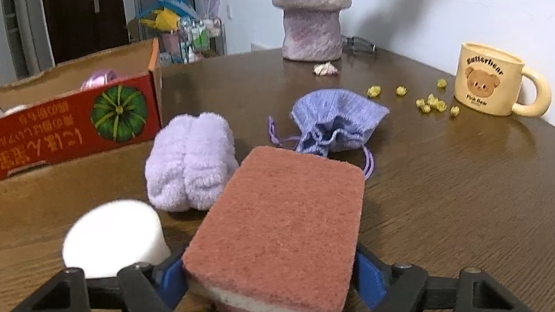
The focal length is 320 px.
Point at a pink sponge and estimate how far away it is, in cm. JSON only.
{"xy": [272, 251], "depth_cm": 11.8}
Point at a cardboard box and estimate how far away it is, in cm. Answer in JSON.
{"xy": [65, 123], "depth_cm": 26.0}
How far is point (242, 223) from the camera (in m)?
0.129
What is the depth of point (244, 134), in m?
0.305
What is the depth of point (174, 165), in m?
0.189
